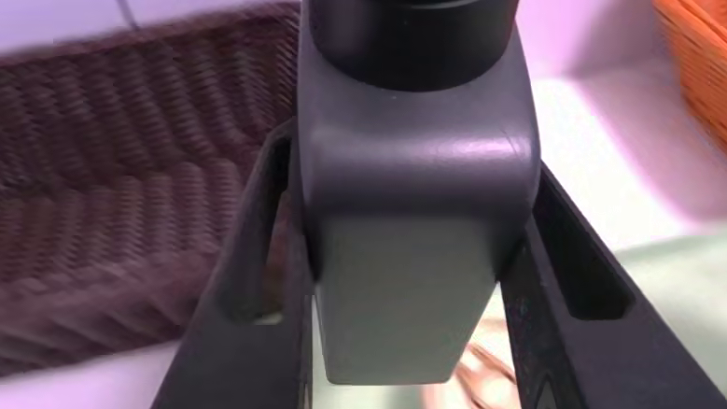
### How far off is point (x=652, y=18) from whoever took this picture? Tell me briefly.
Maybe 425 millimeters.

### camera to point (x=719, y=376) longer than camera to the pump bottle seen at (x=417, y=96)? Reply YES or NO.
YES.

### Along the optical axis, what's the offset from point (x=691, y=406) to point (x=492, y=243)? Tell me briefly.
Roughly 27 millimeters farther from the camera.

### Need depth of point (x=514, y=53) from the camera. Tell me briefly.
102 millimeters.

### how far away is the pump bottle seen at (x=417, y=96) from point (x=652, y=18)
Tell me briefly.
Roughly 401 millimeters in a straight line.

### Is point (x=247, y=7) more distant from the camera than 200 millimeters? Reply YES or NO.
YES.

